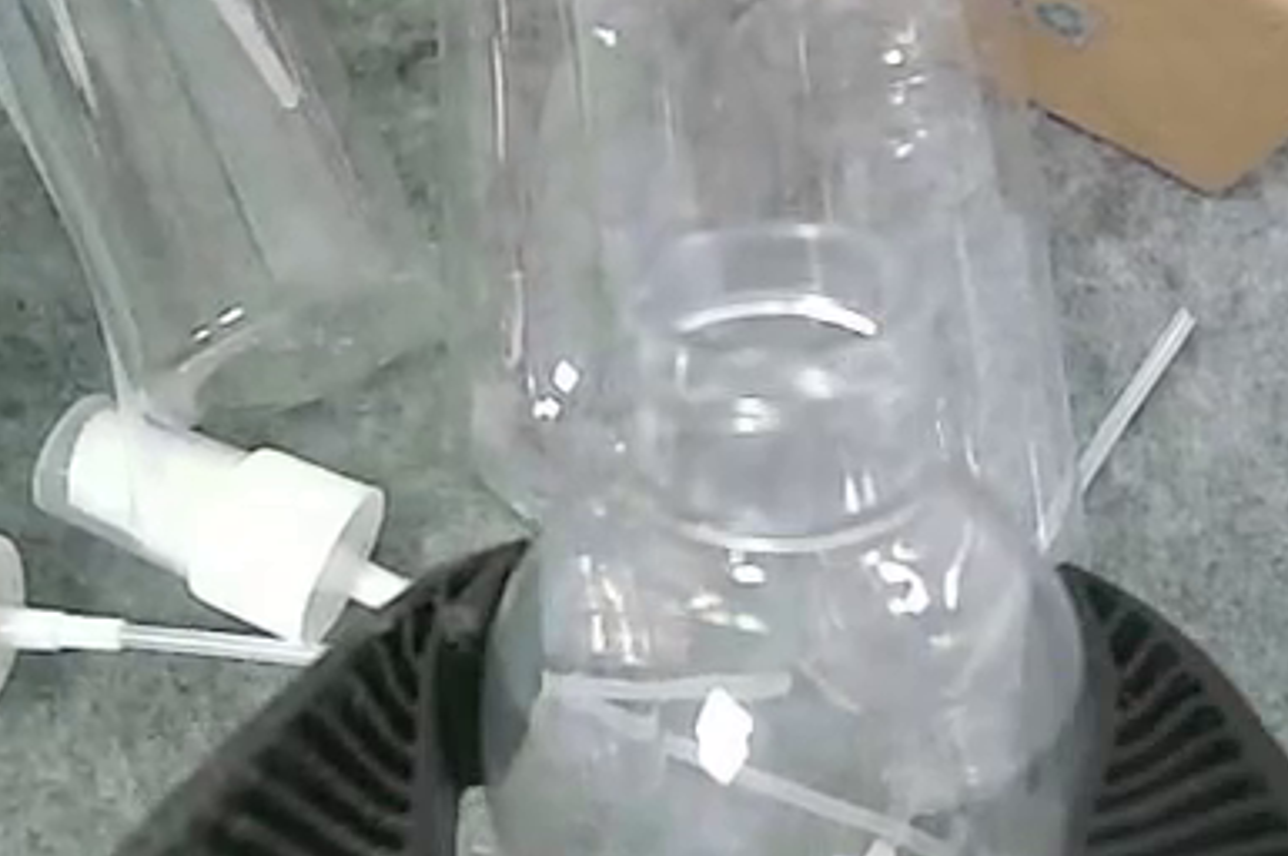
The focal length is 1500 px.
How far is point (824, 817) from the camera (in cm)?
11.9
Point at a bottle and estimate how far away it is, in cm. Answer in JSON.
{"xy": [781, 717], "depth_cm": 12.0}
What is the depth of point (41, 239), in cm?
22.4
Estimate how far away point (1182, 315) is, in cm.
24.0
